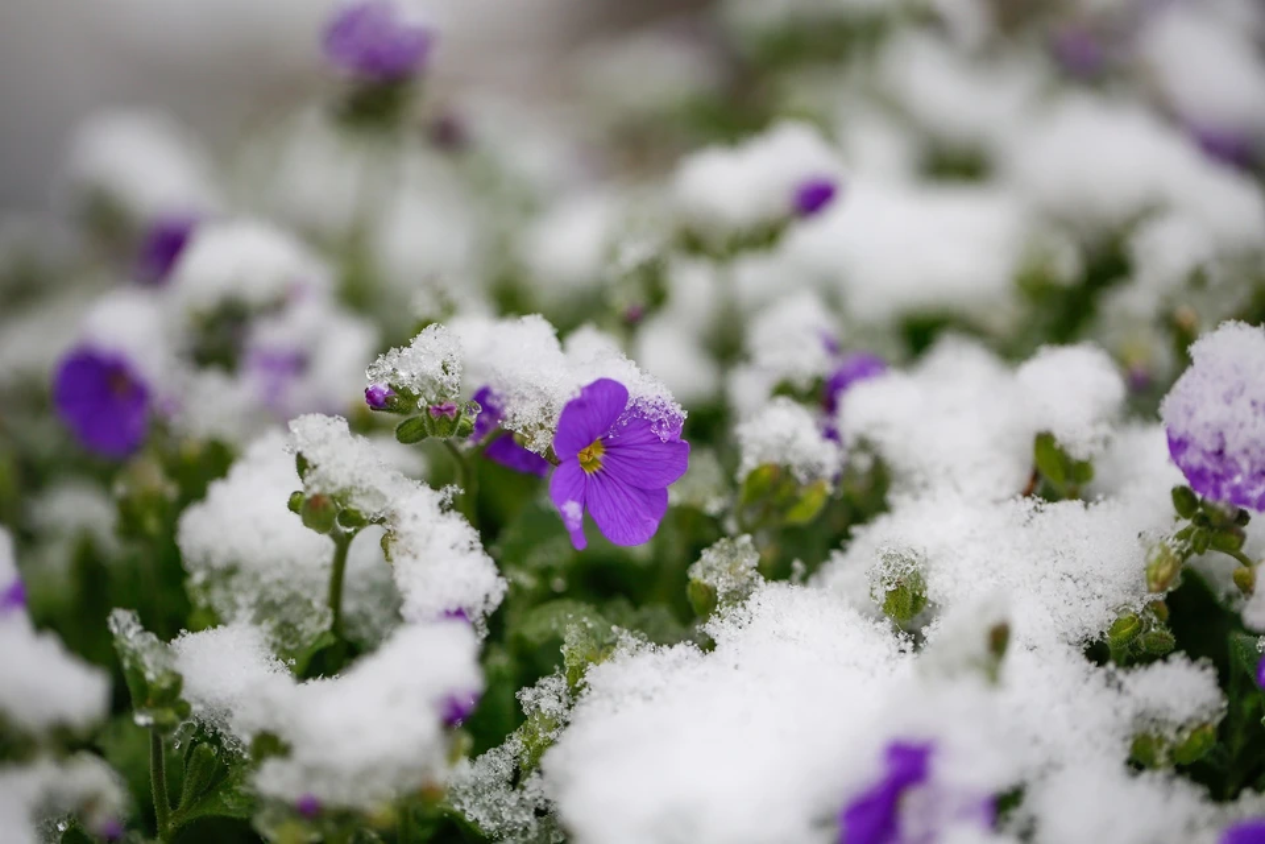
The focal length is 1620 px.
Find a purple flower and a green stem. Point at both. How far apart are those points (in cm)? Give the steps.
Purple flower: at (613, 467), depth ≈ 18.6 cm
Green stem: at (337, 578), depth ≈ 18.7 cm
Difference in the image plane ≈ 3.4 cm
Depth difference = 18.7 − 18.6 = 0.1 cm
Straight-line distance = √(difference in the image plane² + depth difference²) = √(3.4² + 0.1²) = 3.4 cm
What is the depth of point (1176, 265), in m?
0.239
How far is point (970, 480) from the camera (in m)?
0.205
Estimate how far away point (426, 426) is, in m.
0.179
